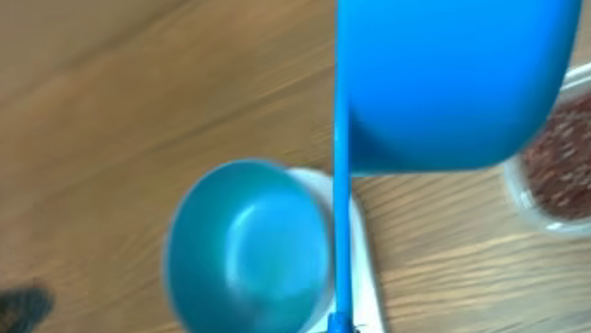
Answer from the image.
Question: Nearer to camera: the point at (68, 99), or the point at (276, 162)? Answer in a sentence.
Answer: Between the point at (68, 99) and the point at (276, 162), the one more in the foreground is the point at (276, 162).

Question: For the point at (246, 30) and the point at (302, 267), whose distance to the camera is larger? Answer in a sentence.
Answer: Comparing the point at (302, 267) and the point at (246, 30), the more distant object is the point at (246, 30).

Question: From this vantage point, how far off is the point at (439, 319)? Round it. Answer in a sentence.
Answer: From the viewpoint of this photo, the point at (439, 319) is 48 centimeters away.

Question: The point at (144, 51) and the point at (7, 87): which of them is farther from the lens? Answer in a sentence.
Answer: Depth comparison of the point at (144, 51) and the point at (7, 87): the farther is the point at (7, 87).

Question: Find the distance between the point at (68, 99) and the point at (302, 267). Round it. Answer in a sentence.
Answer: The 3D distance between the point at (68, 99) and the point at (302, 267) comes to 46 centimeters.

